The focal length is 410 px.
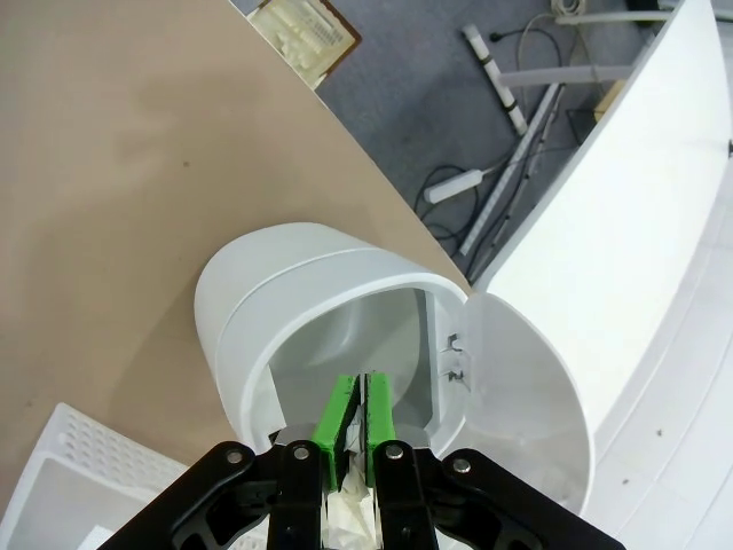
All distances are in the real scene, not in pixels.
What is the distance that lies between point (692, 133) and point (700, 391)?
0.78 meters

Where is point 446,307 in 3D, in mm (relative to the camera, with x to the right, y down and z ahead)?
(40, 11, 206)

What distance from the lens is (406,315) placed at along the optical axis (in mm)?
265

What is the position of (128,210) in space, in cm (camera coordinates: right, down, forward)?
(-15.0, -4.7, 23.1)

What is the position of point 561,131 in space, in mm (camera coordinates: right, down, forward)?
(931, -733, 1741)

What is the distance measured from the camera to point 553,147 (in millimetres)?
1743

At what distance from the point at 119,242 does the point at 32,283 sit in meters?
0.07

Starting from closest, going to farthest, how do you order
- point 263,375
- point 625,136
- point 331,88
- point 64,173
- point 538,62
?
point 263,375 < point 64,173 < point 625,136 < point 331,88 < point 538,62

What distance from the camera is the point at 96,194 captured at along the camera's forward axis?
0.22 m

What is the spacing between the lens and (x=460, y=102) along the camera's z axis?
1.41 meters

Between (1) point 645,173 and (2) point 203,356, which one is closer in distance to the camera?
(2) point 203,356

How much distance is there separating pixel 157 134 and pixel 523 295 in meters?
0.41

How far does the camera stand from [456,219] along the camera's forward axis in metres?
1.56

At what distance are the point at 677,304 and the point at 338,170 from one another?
1.40 metres

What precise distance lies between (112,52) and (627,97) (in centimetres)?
62.8

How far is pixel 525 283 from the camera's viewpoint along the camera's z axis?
0.46 m

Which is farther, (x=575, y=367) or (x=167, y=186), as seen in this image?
(x=575, y=367)

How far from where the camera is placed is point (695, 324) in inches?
42.09

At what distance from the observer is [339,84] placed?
1.16 m

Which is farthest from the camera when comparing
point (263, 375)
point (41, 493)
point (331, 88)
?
point (331, 88)

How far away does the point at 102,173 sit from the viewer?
0.21 metres

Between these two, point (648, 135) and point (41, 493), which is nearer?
point (41, 493)

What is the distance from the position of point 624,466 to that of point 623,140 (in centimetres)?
98.2
